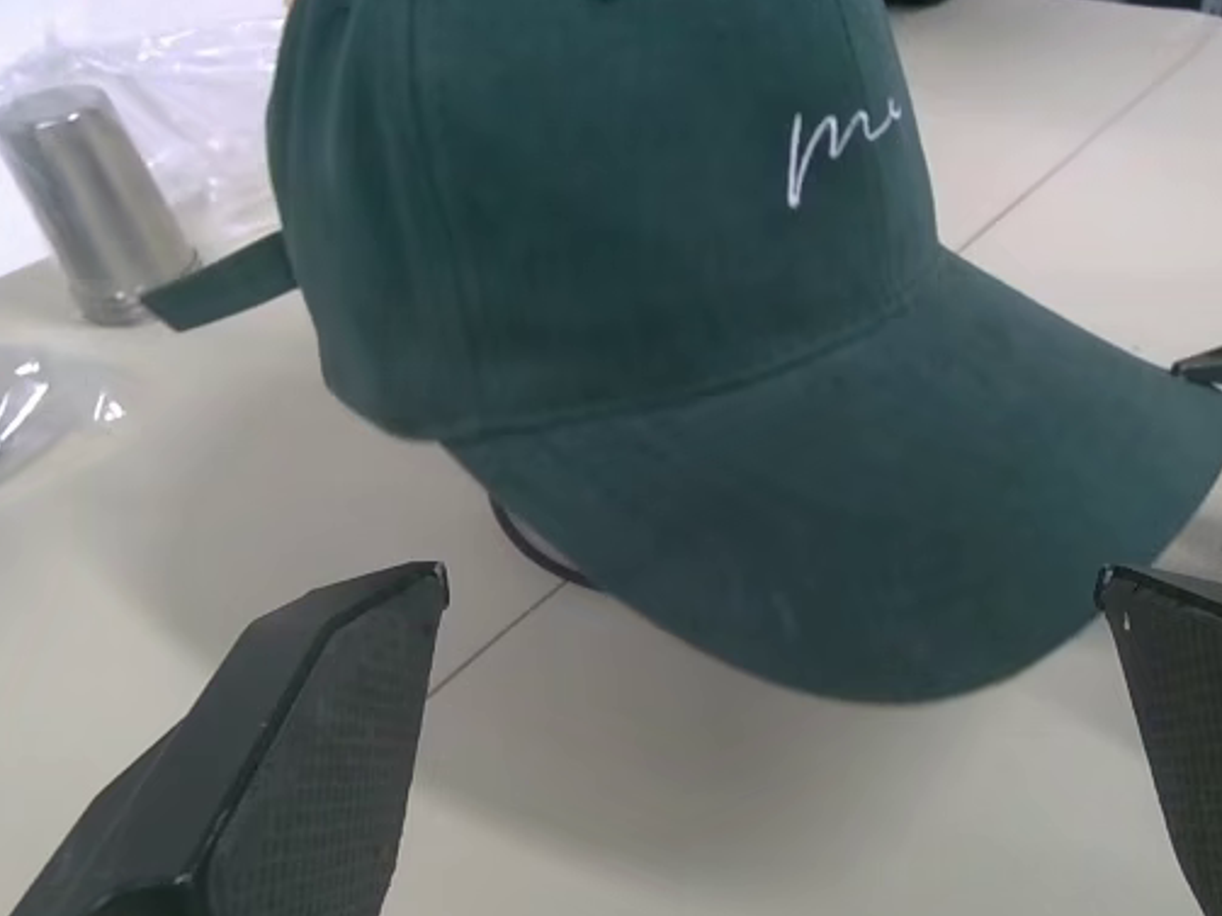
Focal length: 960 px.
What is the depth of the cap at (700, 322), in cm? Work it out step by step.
Real size ≈ 13.8 cm
Edge pixels: (560, 550), (888, 21)
Apparent size = √((888 − 560)² + (550 − 21)²) = 622 px
Depth = focal length × real size / apparent size = 960 × 13.8 / 622 = 21.3 cm
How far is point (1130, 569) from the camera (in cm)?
10.1
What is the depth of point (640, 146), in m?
0.19
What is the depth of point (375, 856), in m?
0.08
